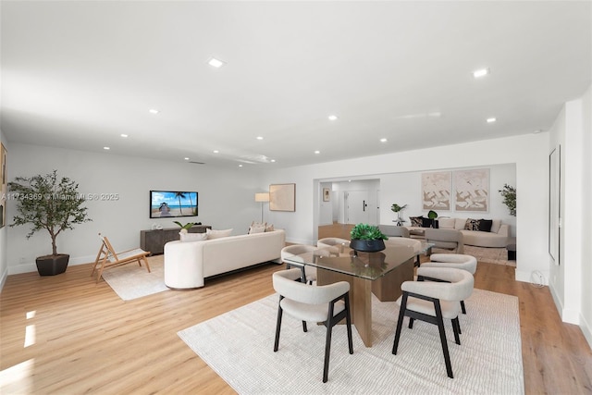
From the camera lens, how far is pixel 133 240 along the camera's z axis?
20.4 feet

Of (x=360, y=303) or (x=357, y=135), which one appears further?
(x=357, y=135)

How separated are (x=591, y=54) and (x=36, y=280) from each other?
762cm

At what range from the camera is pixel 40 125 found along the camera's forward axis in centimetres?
360

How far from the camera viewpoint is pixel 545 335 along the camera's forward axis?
254cm

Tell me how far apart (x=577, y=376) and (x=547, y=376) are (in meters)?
0.23

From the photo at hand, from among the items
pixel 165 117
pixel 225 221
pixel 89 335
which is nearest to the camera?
pixel 89 335

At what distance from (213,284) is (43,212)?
148 inches

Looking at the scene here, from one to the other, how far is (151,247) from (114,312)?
3284 mm

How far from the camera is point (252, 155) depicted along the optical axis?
609cm

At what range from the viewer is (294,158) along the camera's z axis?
6.49 m

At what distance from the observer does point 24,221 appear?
4.54 meters

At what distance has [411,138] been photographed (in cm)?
435

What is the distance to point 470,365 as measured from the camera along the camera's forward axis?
208 cm

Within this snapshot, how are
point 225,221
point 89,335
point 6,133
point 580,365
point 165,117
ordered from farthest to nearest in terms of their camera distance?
point 225,221, point 6,133, point 165,117, point 89,335, point 580,365

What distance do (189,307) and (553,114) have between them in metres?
5.32

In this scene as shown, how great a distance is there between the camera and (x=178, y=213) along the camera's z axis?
23.1 ft

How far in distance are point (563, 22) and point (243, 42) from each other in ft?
6.65

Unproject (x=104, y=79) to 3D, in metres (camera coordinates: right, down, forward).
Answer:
(-1.73, -1.07, 2.23)

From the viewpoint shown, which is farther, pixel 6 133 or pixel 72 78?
pixel 6 133

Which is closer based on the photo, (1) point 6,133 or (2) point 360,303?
(2) point 360,303

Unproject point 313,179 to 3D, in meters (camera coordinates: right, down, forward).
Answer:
(0.52, -0.53, 7.52)

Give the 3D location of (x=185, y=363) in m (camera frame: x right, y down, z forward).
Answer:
(-0.95, 1.43, 2.14)
